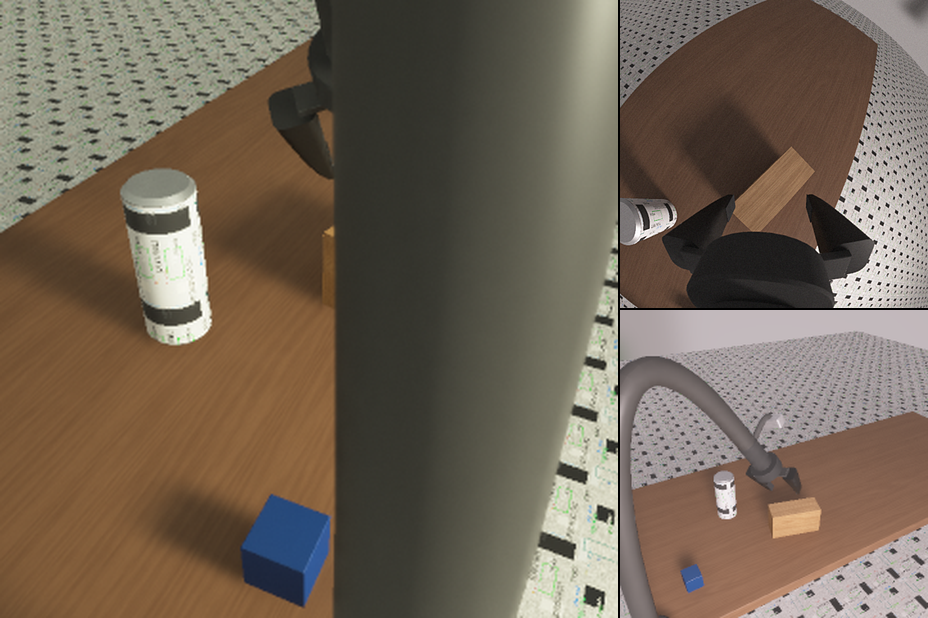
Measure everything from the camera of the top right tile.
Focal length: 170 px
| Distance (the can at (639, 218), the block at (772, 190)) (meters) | 0.172 |
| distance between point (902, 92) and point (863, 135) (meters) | 1.382 |
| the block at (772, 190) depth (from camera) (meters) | 0.224 |
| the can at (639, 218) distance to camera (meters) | 0.123 |
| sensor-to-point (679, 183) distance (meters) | 0.259 |
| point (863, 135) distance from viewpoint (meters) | 1.298 |
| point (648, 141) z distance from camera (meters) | 0.259 |
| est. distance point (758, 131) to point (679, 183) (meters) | 0.178 |
